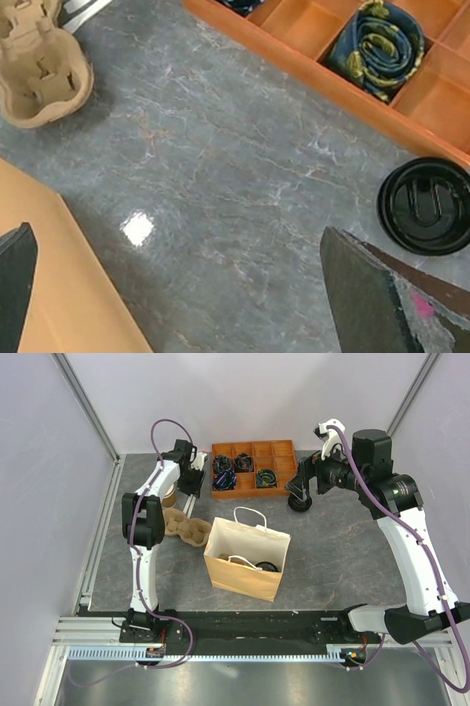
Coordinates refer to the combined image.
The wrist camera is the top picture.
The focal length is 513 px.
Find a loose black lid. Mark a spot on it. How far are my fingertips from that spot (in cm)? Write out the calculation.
Where the fingertips would meet: pixel (177, 240), depth ≈ 14.9 cm
Loose black lid: pixel (430, 204), depth ≈ 47.6 cm
Ahead = object depth - fingertip depth = 47.6 - 14.9 = 32.7 cm
Right of the fingertips ≈ 23.2 cm
Down from the fingertips ≈ 1.3 cm
Straight-line distance = √(ahead² + right² + down²) = √(32.7² + 23.2² + 1.3²) = 40.1 cm
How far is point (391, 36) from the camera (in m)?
0.490
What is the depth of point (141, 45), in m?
0.594
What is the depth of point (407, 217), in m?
0.474
